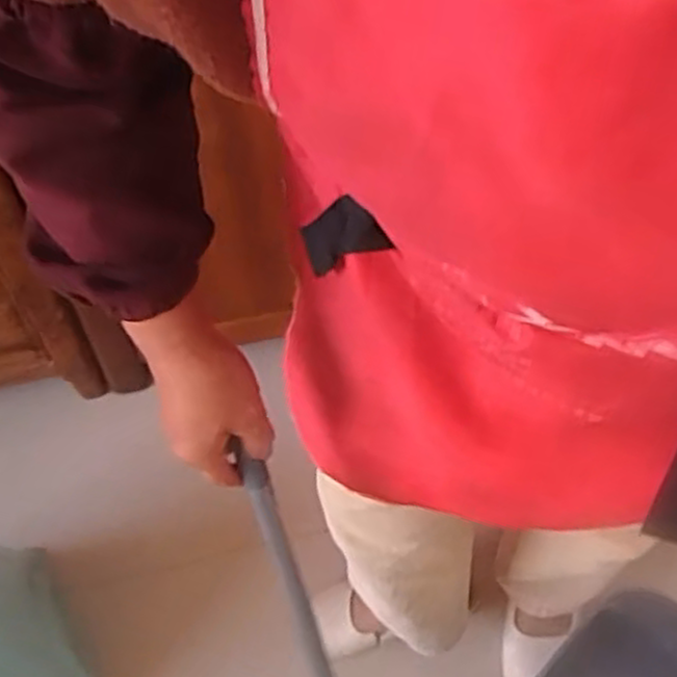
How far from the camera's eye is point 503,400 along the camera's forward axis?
1.512 ft

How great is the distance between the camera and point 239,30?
22.0cm

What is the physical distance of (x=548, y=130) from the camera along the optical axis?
0.542 ft

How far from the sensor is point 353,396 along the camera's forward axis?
57.3cm

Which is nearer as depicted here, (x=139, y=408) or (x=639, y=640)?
(x=639, y=640)

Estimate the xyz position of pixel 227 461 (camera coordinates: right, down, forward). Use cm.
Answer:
(-7.9, 8.7, 57.3)

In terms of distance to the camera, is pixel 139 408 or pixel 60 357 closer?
pixel 60 357

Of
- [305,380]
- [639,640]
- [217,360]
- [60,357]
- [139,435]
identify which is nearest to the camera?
[217,360]

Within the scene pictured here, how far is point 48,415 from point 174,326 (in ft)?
3.51

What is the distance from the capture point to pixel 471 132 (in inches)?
7.02

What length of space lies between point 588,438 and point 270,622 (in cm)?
93.8

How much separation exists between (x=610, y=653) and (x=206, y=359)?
621 mm

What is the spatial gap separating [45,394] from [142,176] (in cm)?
115.9

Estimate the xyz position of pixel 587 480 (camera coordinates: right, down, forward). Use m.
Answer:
(0.145, 0.084, 0.477)

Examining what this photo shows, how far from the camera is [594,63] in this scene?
0.15m

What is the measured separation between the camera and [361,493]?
684 mm

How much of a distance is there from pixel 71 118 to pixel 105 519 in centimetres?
104.1

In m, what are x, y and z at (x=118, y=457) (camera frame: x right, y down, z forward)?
(-0.386, 0.208, 1.407)

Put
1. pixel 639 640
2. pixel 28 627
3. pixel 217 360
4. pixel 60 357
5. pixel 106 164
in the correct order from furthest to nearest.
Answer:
pixel 60 357, pixel 28 627, pixel 639 640, pixel 217 360, pixel 106 164

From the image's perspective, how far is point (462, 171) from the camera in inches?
7.71

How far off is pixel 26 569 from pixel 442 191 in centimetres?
109.0

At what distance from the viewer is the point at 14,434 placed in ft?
4.66

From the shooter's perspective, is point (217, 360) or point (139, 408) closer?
point (217, 360)
